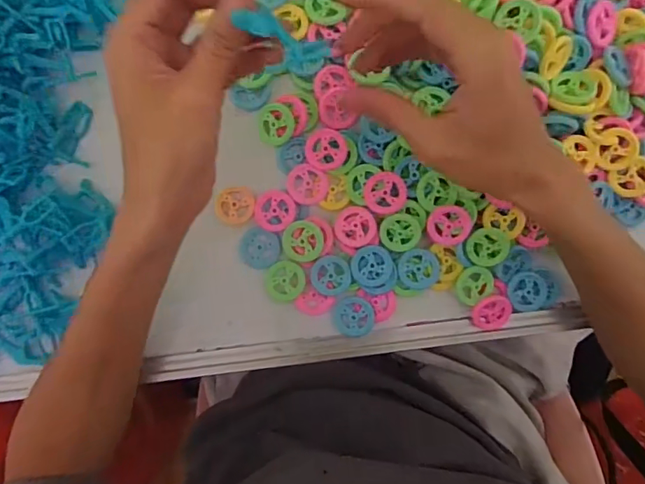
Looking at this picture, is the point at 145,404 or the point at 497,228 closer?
the point at 497,228

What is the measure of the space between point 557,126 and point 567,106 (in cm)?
1.5

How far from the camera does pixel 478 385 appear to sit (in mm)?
489

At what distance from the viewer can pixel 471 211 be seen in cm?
35.3

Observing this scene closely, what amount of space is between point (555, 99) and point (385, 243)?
0.153 metres

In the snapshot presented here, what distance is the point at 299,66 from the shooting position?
35.7 centimetres

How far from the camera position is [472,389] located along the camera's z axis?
490mm

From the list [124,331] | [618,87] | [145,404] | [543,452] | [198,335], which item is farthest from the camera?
[145,404]

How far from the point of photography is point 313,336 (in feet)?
1.632

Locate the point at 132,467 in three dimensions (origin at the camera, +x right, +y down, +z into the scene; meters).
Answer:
(-0.288, 0.343, 0.763)

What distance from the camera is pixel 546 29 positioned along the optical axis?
32.3cm

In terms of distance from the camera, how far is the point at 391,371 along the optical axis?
514 mm

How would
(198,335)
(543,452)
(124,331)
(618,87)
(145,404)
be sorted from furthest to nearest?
(145,404), (543,452), (198,335), (618,87), (124,331)

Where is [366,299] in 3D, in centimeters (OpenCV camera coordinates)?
(3.2, 4.2, 36.4)

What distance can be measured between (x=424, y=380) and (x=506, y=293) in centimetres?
17.3

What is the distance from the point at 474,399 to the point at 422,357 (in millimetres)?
63

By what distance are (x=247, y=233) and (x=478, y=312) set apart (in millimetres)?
181

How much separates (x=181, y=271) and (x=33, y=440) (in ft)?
0.519

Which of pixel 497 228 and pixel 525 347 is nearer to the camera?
pixel 497 228

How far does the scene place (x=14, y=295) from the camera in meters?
0.363

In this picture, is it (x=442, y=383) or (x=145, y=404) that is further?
(x=145, y=404)

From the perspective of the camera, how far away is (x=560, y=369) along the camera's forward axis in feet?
1.704

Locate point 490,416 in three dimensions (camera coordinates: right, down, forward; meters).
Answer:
(0.164, 0.171, 0.483)
